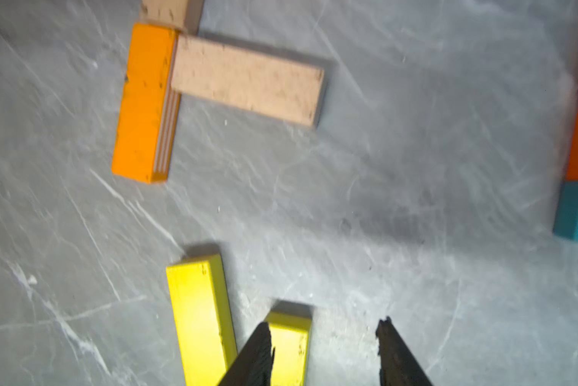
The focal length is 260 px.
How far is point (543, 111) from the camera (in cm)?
14.4
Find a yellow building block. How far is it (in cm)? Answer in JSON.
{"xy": [197, 287], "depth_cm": 15.6}
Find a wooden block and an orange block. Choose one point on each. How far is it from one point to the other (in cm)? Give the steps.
Wooden block: at (273, 86), depth ≈ 14.5 cm
Orange block: at (149, 104), depth ≈ 15.4 cm
Difference across the image ≈ 7.7 cm
Depth difference = 15.4 - 14.5 = 0.9 cm
Straight-line distance = sqrt(difference across the image^2 + depth difference^2) = sqrt(7.7^2 + 0.9^2) = 7.8 cm
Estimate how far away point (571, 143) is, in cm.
14.2
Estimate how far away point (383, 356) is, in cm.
8.7
